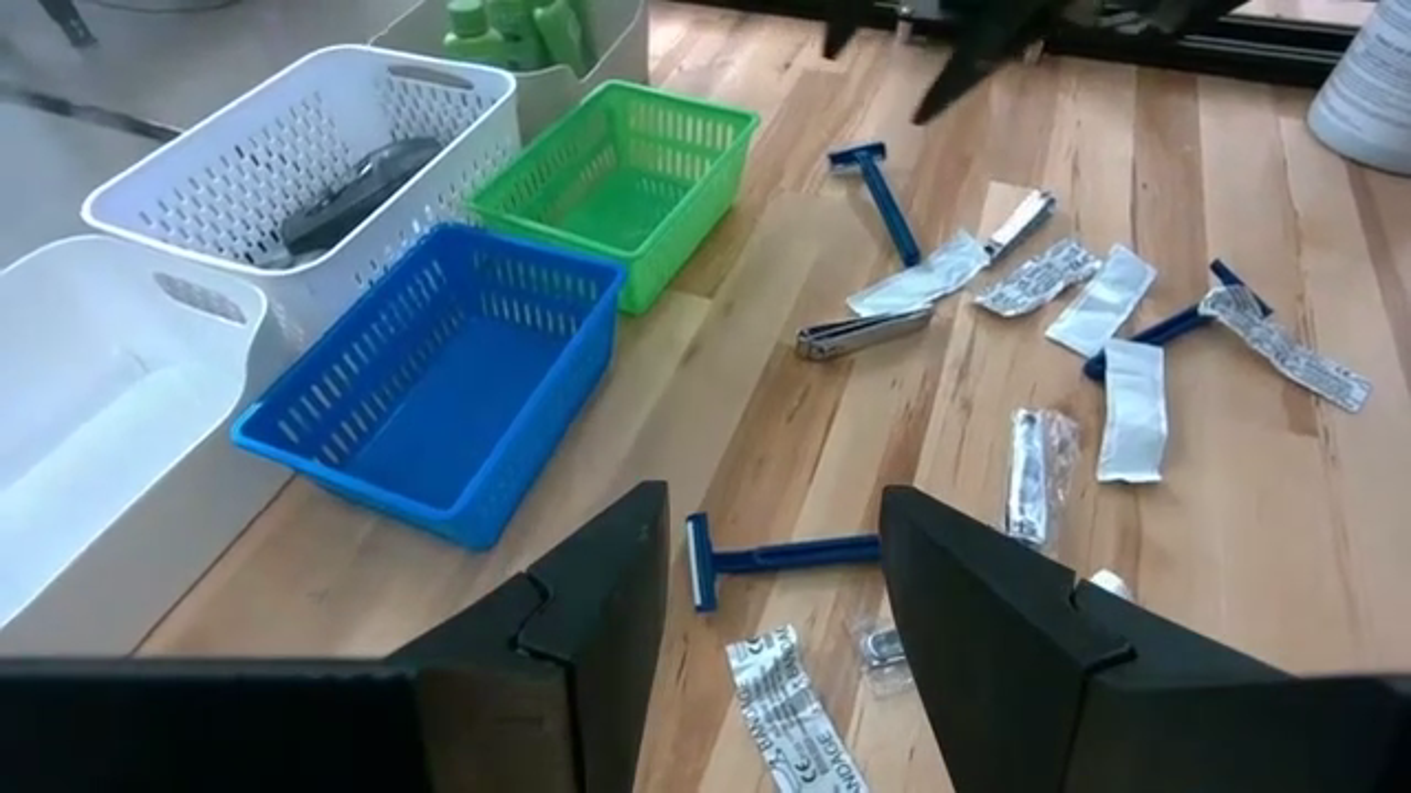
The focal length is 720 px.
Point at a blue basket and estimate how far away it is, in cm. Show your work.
Pixel: (419, 410)
Edges: (352, 307), (558, 439)
Apparent size = sqrt((558 - 352)**2 + (439 - 307)**2) = 245 px
Actual size ~ 11.5 cm
Distance = focal length * actual size / apparent size = 720 * 11.5 / 245 = 33.8 cm
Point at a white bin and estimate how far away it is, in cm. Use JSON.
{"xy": [144, 344], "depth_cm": 37.2}
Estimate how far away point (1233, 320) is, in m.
0.374
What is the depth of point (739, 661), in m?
0.279
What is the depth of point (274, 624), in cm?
29.5
